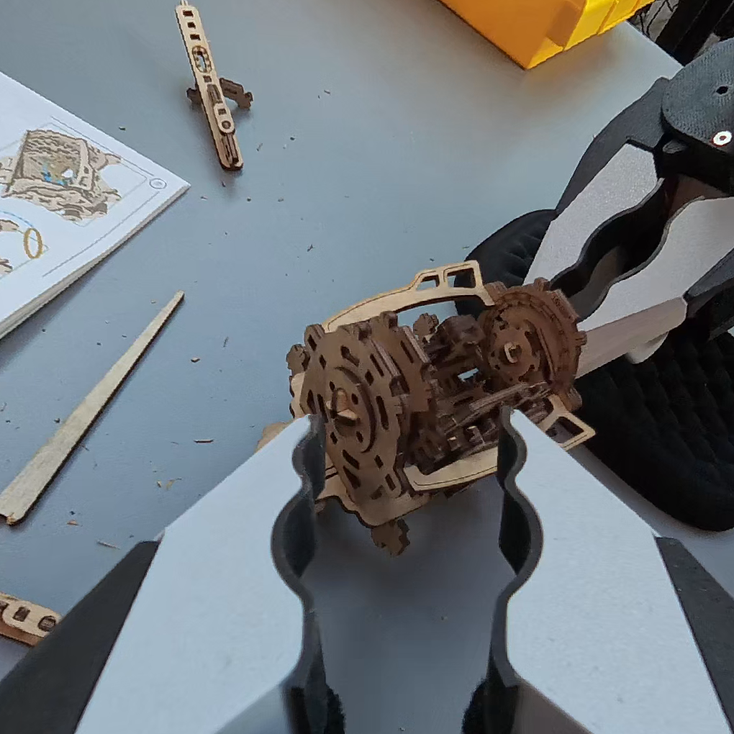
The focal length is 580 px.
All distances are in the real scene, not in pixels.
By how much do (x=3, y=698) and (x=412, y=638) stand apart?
138mm

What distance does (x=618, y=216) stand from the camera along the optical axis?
0.751 feet

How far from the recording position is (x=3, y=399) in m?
0.196

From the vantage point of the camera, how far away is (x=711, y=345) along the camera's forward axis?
0.300 m

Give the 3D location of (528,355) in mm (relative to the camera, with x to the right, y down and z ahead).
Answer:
(52, -1, 180)

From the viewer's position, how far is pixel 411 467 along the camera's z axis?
0.161 m

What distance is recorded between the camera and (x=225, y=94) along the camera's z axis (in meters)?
0.312

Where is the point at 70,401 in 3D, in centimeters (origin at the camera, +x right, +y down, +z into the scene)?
(-9.6, 1.5, 20.1)

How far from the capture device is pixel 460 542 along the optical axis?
0.208 meters

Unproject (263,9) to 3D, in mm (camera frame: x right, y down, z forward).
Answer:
(-54, -196, 383)

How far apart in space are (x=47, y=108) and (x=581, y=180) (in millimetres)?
224

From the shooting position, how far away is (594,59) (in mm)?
505

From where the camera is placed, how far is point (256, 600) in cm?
7.9

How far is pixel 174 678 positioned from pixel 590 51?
1.866 ft

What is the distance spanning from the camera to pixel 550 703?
0.060m
